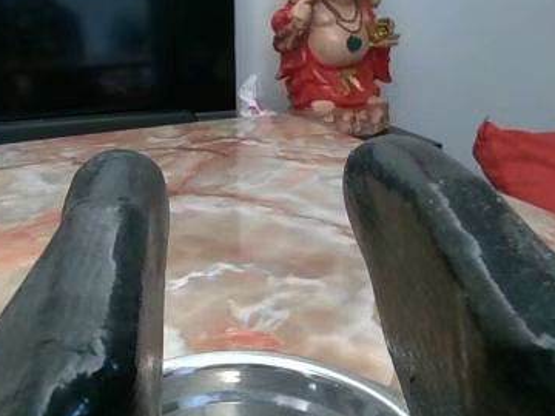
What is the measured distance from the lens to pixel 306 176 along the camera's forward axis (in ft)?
2.35

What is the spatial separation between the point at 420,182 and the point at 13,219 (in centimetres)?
56.6

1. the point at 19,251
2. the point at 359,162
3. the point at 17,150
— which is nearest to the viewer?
the point at 359,162

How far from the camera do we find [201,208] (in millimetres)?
608

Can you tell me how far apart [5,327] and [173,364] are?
0.696 feet

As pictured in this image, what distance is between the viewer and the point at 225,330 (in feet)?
1.29

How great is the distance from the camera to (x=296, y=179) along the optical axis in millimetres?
704

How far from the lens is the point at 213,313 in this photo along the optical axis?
0.41m

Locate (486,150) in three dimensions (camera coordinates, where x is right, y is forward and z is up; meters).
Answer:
(0.350, 1.100, 0.099)

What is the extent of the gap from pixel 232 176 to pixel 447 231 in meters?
0.65

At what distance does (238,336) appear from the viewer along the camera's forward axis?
38.7cm

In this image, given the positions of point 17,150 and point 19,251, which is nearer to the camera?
point 19,251

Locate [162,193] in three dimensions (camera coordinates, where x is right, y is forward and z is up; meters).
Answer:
(-0.017, 0.088, 0.002)

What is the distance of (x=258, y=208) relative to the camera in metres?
0.61

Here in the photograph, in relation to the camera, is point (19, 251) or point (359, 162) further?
point (19, 251)

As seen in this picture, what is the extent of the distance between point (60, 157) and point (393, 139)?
0.77 m

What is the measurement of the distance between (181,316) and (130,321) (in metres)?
0.36

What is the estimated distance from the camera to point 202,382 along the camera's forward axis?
26.7 cm

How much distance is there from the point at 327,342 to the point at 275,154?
45.0 cm

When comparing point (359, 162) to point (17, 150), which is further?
point (17, 150)

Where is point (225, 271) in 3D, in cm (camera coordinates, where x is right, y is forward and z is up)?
(-4.1, 47.4, -4.9)

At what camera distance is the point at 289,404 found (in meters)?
0.27

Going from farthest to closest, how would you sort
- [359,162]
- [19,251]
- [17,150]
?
[17,150] > [19,251] > [359,162]
